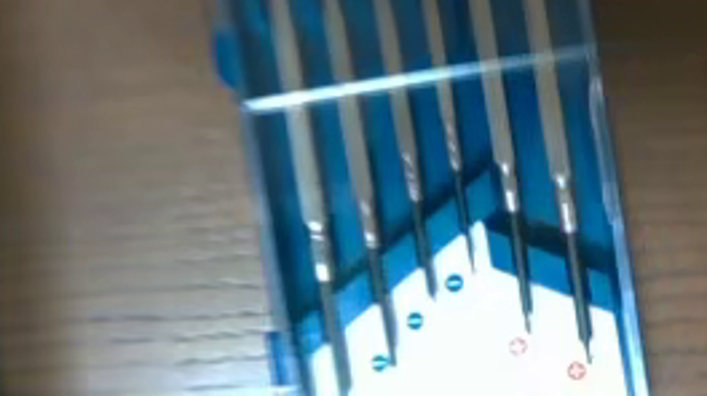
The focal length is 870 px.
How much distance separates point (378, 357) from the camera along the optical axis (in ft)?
0.604

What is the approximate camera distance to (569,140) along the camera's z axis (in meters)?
0.174

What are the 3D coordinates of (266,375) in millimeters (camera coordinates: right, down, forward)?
(-18, 38, 189)

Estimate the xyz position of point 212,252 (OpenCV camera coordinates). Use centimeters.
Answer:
(-2.9, 1.2, 18.8)

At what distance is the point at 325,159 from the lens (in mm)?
179

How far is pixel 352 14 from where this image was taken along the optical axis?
0.573 feet

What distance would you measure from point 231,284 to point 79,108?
0.049 m

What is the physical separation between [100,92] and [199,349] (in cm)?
5.8

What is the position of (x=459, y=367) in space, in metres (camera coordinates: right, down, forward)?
(0.023, 0.036, 0.182)

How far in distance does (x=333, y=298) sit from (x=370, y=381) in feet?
0.064

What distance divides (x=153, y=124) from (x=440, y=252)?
66 millimetres

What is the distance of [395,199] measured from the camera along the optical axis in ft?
0.586

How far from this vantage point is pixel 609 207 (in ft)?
0.569

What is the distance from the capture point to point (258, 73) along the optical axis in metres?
0.176

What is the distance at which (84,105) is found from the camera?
18.8cm

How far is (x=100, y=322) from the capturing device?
19.2cm

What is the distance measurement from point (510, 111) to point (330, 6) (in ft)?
0.137
